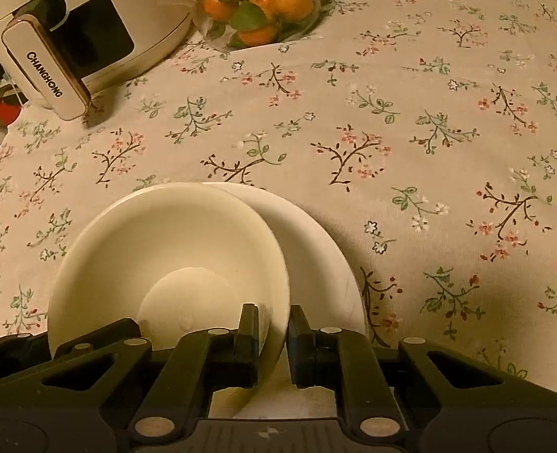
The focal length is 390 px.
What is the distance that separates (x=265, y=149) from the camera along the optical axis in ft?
0.914

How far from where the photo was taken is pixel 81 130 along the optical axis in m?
0.339

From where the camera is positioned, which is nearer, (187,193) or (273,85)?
(187,193)

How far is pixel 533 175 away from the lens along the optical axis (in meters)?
0.231

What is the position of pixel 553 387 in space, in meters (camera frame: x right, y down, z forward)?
(0.158, 0.093, 0.164)

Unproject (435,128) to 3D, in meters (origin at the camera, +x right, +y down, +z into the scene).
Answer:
(0.117, -0.073, 0.264)

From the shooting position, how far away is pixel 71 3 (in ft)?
0.879

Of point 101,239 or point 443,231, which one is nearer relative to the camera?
point 101,239

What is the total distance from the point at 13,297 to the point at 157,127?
0.193 meters

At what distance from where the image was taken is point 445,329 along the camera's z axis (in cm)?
19.7

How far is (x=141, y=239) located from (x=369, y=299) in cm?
12.9

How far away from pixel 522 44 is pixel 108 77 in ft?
1.398

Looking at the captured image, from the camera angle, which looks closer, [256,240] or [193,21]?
[256,240]

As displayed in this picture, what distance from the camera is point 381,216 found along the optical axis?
238mm

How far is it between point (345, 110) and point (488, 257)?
6.05 inches

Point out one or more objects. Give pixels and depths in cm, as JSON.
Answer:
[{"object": "plate", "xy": [316, 255], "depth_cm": 16.9}]

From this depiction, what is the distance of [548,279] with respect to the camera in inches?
7.68

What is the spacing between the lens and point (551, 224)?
0.211 metres
